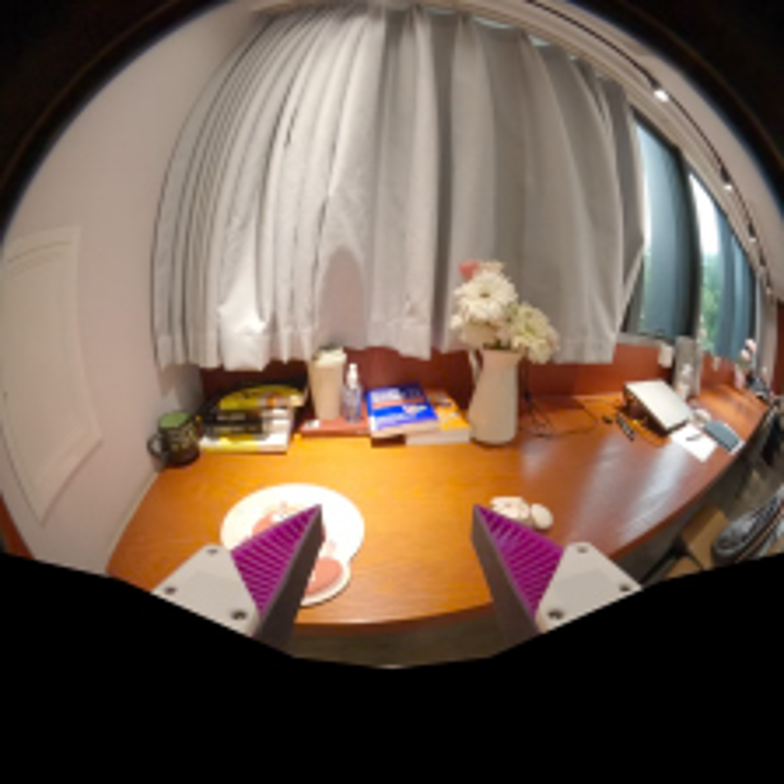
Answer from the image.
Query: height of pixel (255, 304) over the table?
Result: 30.9 cm
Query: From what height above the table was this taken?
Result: 36.5 cm
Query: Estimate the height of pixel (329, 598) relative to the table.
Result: 0.0 cm
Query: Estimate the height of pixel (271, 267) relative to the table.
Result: 37.7 cm
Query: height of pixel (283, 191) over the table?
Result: 53.3 cm
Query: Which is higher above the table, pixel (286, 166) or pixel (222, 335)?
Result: pixel (286, 166)
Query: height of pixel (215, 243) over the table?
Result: 44.0 cm
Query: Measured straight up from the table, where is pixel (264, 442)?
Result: 2.4 cm
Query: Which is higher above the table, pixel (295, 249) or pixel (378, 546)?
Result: pixel (295, 249)
